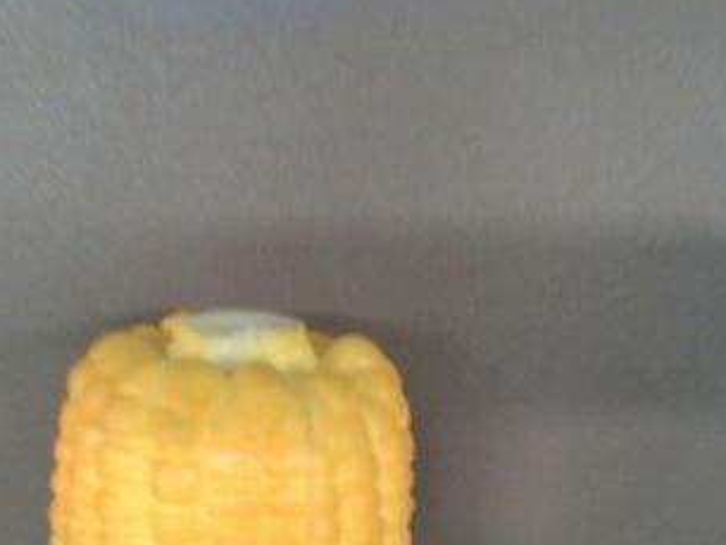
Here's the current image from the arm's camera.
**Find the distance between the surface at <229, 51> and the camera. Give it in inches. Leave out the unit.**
5.9

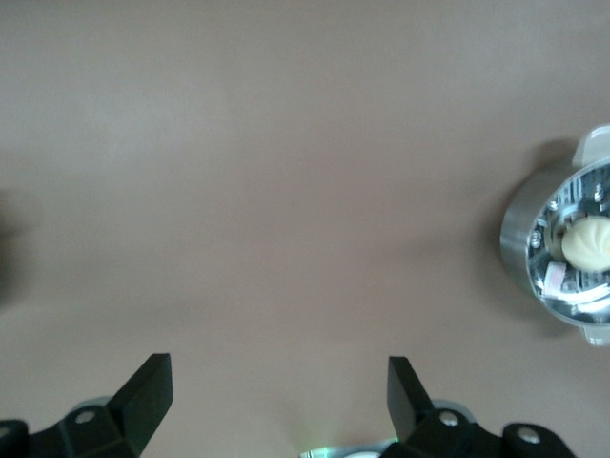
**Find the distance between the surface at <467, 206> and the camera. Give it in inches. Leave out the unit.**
22.0

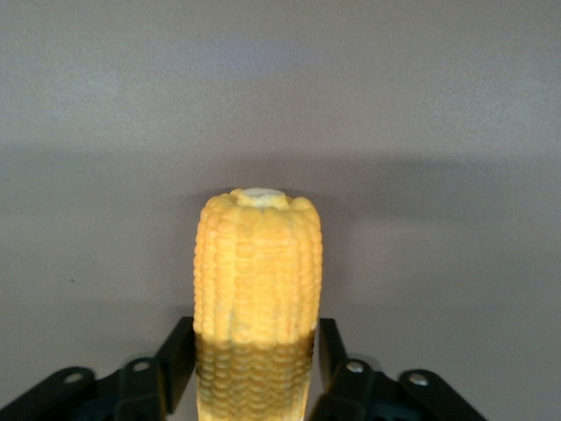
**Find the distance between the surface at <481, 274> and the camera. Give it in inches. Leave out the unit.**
6.6

